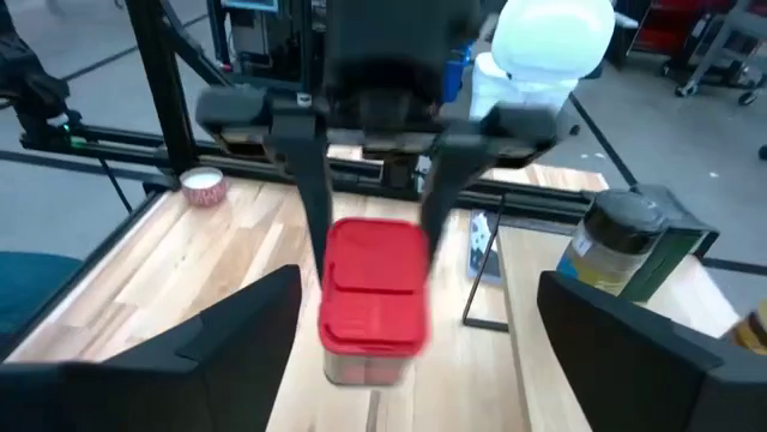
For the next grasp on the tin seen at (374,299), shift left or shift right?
Easy: left.
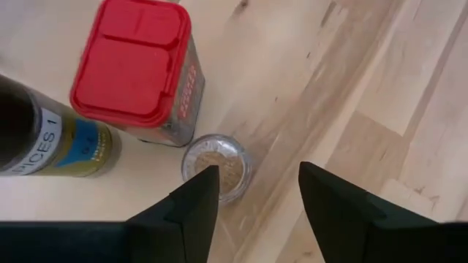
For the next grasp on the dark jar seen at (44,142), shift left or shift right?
Easy: left.
